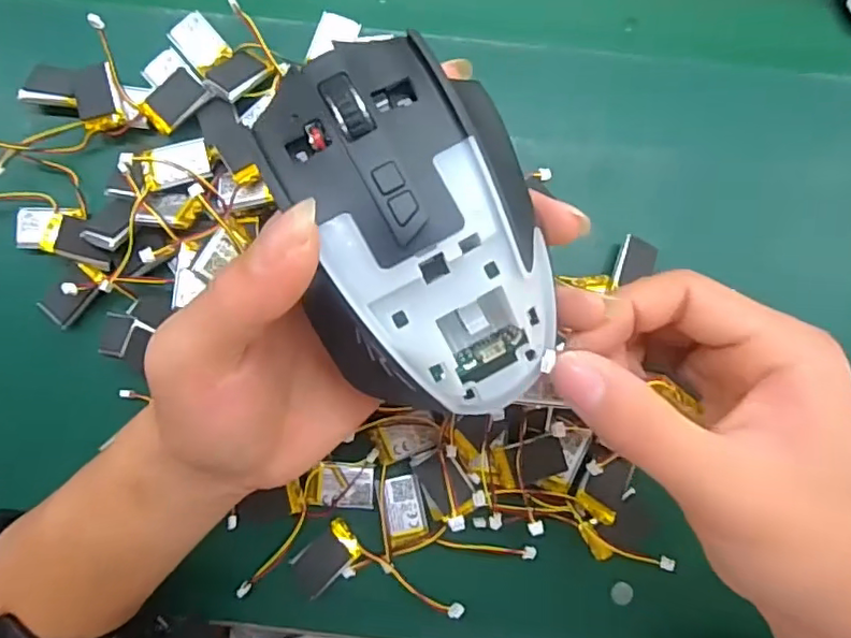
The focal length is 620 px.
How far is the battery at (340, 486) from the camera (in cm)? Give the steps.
Edges: (304, 486), (375, 486)
Actual size: about 3.3 cm
Size in pixels = 375 - 304 = 71 px
Distance from the camera = focal length * actual size / size in pixels = 620 * 3.3 / 71 = 28.8 cm
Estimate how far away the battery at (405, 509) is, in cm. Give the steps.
Edges: (395, 475), (410, 544)
Actual size: about 3.2 cm
Size in pixels = sqrt((410 - 395)^2 + (544 - 475)^2) = 71 px
Distance from the camera = focal length * actual size / size in pixels = 620 * 3.2 / 71 = 27.9 cm
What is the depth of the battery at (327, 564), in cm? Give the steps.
Edges: (299, 588), (355, 535)
Actual size: about 3.5 cm
Size in pixels = sqrt((355 - 299)^2 + (588 - 535)^2) = 77 px
Distance from the camera = focal length * actual size / size in pixels = 620 * 3.5 / 77 = 28.2 cm
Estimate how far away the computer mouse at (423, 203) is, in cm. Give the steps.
Edges: (351, 41), (469, 418)
Actual size: about 11.5 cm
Size in pixels = sqrt((469 - 351)^2 + (418 - 41)^2) = 395 px
Distance from the camera = focal length * actual size / size in pixels = 620 * 11.5 / 395 = 18.1 cm
